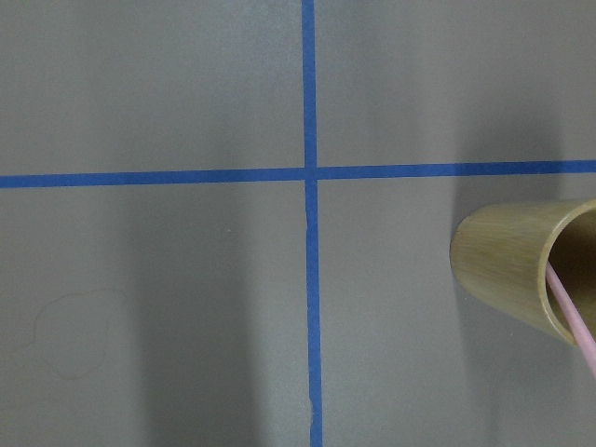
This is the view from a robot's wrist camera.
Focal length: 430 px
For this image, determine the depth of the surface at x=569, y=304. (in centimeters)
About 22.9 centimeters
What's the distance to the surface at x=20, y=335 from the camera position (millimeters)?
About 350 millimeters
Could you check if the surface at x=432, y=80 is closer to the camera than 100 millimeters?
No
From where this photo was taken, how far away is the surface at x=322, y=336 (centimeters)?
About 34.5 centimeters
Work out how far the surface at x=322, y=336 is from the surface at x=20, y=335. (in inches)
About 9.7 inches
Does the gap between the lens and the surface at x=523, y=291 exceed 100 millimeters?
Yes
